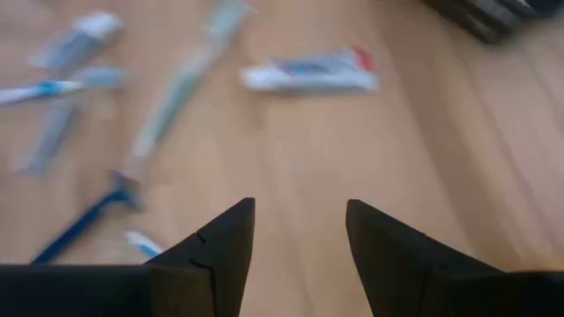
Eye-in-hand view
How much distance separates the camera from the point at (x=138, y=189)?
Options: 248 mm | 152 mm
248 mm
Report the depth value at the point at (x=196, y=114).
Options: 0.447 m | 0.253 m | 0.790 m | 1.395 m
0.253 m
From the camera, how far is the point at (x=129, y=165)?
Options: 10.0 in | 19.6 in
10.0 in
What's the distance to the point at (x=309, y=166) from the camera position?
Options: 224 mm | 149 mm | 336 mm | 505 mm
224 mm
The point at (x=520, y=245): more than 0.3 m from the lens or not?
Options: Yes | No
No
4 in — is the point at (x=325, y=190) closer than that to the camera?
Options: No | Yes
No
